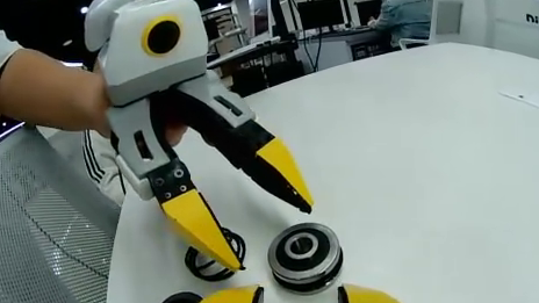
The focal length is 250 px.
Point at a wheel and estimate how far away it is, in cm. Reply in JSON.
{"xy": [304, 255], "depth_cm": 12.8}
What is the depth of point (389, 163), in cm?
21.2
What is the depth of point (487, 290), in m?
0.090
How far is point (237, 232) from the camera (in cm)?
18.5
